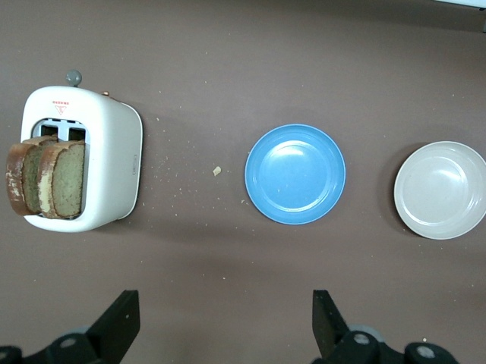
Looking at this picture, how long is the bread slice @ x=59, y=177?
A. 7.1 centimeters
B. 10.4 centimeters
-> B
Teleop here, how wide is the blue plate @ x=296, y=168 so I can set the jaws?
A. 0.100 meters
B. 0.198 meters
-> B
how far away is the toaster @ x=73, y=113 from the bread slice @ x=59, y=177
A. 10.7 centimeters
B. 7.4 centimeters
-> A
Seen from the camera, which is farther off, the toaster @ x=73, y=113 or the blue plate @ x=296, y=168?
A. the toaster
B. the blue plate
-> B
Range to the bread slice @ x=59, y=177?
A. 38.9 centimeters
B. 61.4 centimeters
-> A
